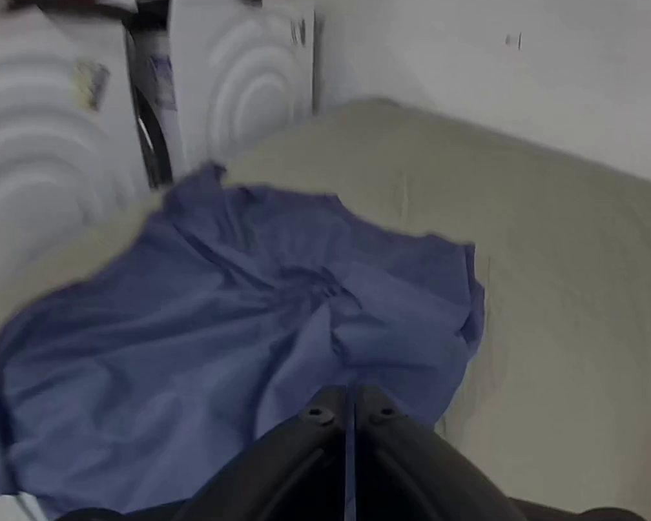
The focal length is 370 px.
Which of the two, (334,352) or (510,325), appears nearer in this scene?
(334,352)

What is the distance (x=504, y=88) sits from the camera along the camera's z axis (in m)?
0.888

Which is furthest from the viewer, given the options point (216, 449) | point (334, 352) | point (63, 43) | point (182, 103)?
point (182, 103)

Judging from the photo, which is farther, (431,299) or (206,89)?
(206,89)

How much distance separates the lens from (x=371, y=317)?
266 millimetres

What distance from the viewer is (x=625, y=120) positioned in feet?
2.433

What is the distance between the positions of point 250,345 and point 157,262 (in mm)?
140

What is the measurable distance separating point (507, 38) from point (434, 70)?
0.796ft

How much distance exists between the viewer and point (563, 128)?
33.83 inches

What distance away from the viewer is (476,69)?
898mm

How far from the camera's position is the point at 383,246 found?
367 mm

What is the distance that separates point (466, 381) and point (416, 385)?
59mm

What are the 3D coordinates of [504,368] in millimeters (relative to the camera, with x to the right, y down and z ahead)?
(151, 96, 284)

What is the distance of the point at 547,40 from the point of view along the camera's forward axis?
0.745 metres

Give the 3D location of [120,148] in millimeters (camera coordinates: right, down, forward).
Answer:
(-385, -200, 597)

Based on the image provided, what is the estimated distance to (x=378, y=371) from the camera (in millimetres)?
254

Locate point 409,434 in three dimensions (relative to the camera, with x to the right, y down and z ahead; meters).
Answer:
(0.020, 0.042, 0.081)

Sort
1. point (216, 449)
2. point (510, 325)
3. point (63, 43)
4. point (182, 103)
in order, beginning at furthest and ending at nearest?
point (182, 103), point (63, 43), point (510, 325), point (216, 449)

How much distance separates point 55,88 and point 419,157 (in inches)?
23.49

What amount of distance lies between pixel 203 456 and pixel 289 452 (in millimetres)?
174

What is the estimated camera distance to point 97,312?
11.20 inches

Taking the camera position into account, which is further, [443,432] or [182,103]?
[182,103]

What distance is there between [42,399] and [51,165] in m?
0.438
